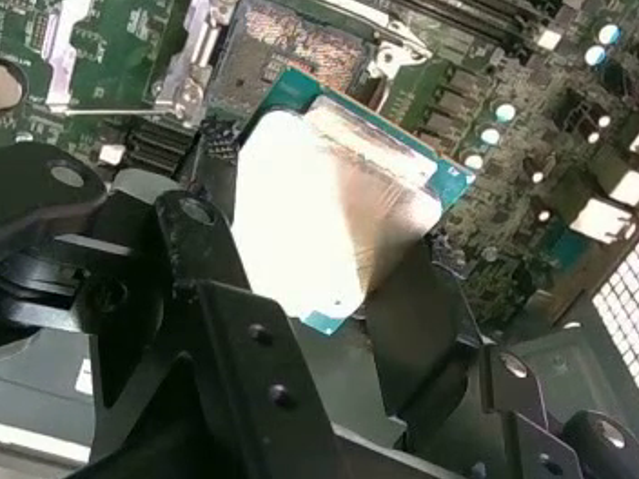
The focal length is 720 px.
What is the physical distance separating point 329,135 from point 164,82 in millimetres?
180

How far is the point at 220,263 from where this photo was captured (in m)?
0.10

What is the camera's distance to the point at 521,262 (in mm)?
366

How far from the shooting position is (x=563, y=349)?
1.053 ft

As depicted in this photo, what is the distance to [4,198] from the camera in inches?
3.54

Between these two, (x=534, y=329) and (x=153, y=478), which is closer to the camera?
(x=153, y=478)

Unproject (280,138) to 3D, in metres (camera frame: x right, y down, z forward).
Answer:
(-0.008, -0.019, 0.139)

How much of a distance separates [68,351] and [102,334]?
16.5 centimetres

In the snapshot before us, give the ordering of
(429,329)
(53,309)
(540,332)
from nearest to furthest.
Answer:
1. (53,309)
2. (429,329)
3. (540,332)

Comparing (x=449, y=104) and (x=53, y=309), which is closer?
(x=53, y=309)

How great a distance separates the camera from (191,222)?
4.22 inches

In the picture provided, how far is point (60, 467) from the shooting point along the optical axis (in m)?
0.22

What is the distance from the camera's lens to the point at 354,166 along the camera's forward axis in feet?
0.47

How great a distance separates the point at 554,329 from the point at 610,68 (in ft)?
0.39

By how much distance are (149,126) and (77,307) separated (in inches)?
8.76

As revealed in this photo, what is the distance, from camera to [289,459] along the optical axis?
7.0 centimetres

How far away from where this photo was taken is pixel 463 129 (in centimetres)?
32.6

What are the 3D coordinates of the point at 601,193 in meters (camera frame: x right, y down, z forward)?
(0.121, -0.020, 0.320)

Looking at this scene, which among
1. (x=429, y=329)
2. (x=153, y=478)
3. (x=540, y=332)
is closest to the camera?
(x=153, y=478)

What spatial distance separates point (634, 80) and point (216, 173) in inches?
9.56

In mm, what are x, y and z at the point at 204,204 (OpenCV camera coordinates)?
(-19, -6, 115)

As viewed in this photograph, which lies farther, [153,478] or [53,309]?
[53,309]

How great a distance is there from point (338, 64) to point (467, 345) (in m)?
0.20
